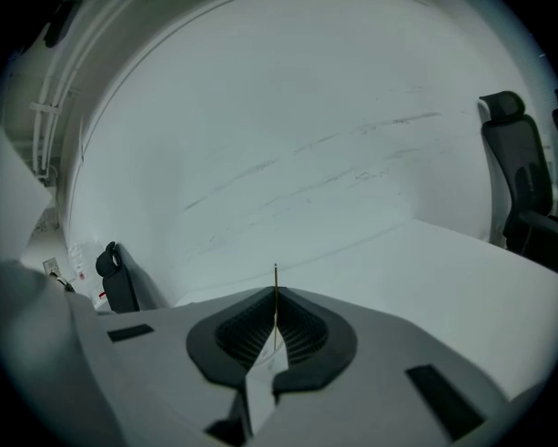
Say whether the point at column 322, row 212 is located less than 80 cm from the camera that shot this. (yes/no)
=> yes
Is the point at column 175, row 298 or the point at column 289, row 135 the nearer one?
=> the point at column 289, row 135
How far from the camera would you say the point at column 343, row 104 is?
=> 29.8 cm
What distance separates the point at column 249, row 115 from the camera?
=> 33.6 cm
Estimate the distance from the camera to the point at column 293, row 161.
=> 35.3 cm
